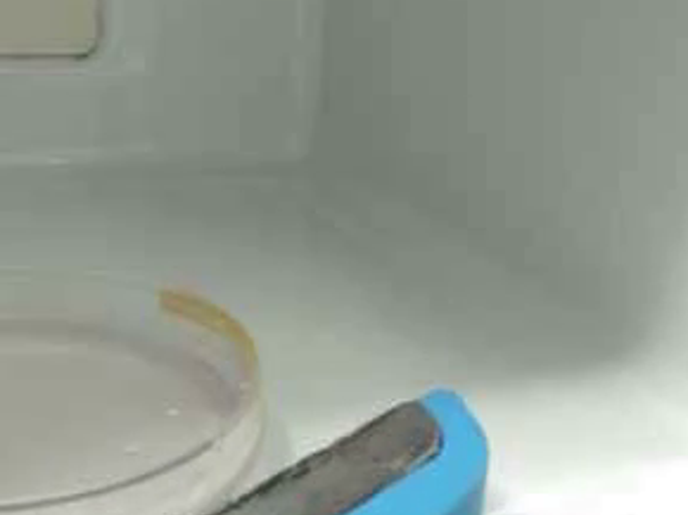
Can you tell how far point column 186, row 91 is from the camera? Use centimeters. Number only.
38.2
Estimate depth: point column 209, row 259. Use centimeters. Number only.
29.8
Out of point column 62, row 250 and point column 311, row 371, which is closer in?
point column 311, row 371
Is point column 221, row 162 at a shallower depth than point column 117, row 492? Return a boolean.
false
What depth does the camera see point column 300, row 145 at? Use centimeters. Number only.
40.4
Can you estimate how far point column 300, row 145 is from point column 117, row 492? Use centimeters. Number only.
25.6
